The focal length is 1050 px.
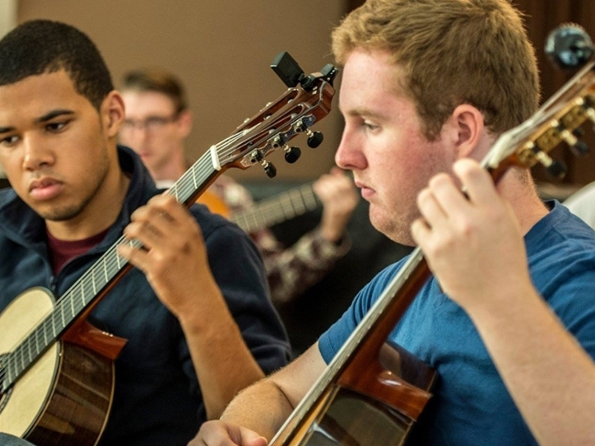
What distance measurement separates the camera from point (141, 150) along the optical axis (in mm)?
3580

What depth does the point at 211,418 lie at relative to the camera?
163 cm

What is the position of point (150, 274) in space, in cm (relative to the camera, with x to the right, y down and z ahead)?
(-21, 7, 149)

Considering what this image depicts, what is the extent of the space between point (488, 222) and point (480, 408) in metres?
0.29

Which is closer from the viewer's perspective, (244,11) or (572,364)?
(572,364)

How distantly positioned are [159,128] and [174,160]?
0.40ft

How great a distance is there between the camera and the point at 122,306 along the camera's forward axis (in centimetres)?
173

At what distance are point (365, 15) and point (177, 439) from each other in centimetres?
78

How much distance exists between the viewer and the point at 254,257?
179 centimetres

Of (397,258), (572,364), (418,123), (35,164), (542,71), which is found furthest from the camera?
(542,71)

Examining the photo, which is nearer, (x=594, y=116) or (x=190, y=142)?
(x=594, y=116)

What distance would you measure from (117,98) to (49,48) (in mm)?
150

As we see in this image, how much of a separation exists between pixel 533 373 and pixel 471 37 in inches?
19.3

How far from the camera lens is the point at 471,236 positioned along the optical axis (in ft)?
3.16

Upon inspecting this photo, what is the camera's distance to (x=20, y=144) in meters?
1.82

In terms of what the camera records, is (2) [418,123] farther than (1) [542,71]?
No

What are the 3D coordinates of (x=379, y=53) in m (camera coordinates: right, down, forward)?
(0.10, -0.21, 1.30)

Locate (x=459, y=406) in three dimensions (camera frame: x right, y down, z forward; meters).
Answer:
(0.18, 0.21, 1.19)

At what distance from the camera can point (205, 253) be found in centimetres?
153

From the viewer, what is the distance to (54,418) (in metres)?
1.56

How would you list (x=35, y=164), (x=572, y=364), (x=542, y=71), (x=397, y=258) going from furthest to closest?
(x=542, y=71)
(x=397, y=258)
(x=35, y=164)
(x=572, y=364)

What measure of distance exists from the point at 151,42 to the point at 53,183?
3.03m

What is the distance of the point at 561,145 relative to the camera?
4293mm
